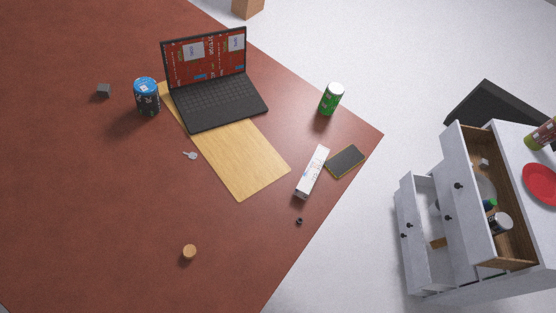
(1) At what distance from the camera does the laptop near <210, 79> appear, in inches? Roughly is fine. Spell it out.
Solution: forty-nine inches
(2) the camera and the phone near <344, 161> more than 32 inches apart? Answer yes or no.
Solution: yes
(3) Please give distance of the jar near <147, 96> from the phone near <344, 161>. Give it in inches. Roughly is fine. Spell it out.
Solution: twenty-seven inches
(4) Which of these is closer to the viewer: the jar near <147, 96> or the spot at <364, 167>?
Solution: the jar near <147, 96>
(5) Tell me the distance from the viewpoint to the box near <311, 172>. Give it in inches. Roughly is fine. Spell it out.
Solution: forty-three inches
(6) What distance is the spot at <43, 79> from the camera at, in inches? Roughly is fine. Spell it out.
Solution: forty-four inches
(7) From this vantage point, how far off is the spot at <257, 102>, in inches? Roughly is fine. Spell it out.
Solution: forty-eight inches
